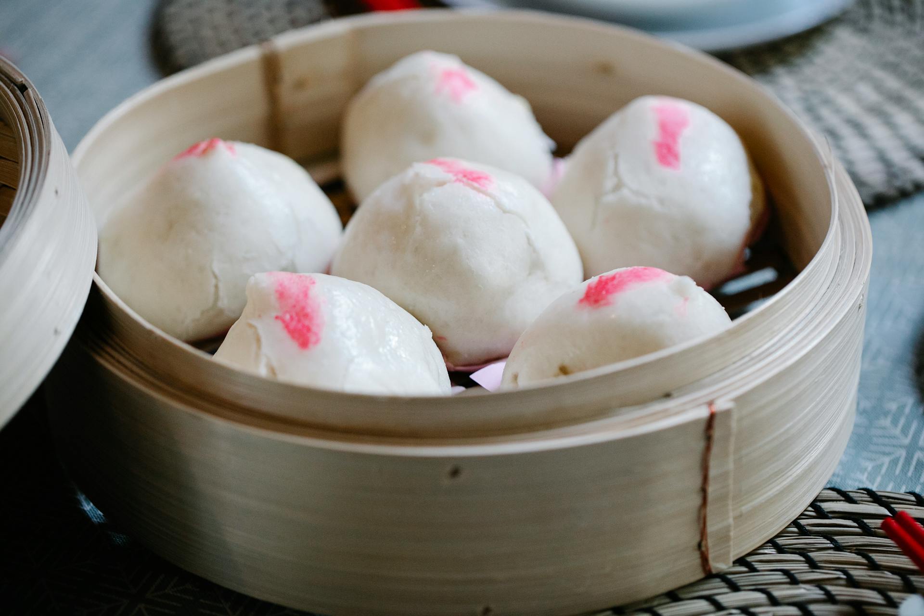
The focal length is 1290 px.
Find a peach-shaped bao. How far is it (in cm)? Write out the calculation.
Pixel: (213, 234)
Edge pixels: (106, 282), (317, 187)
Apparent size = √((317 - 106)² + (282 - 187)²) = 231 px
Physical size ≈ 6.0 cm
Distance from the camera = focal length · physical size / apparent size = 1290 · 6.0 / 231 = 33.5 cm
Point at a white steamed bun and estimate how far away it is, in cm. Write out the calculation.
Pixel: (461, 253)
Edge pixels: (354, 218), (568, 288)
Apparent size = √((568 - 354)² + (288 - 218)²) = 225 px
Physical size ≈ 5.8 cm
Distance from the camera = focal length · physical size / apparent size = 1290 · 5.8 / 225 = 33.3 cm
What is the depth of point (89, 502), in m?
0.323
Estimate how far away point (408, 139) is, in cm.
38.1
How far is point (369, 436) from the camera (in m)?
0.271
